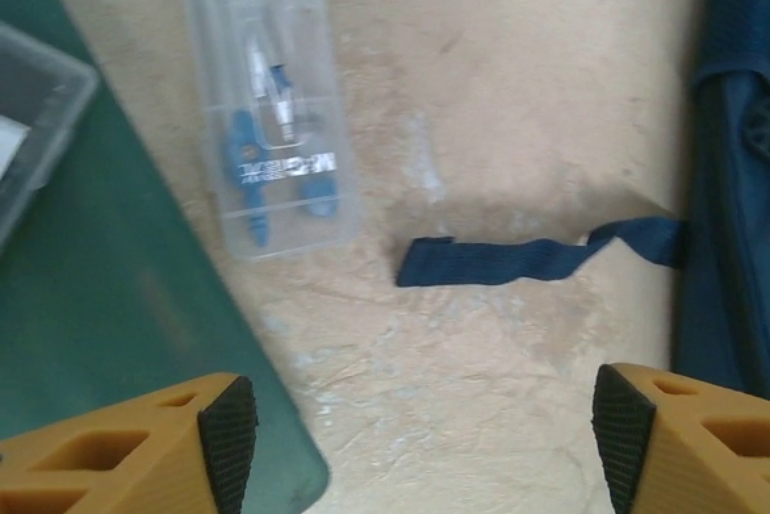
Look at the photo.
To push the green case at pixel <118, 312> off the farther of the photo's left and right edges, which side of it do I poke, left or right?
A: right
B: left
B

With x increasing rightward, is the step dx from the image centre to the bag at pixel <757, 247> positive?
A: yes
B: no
A

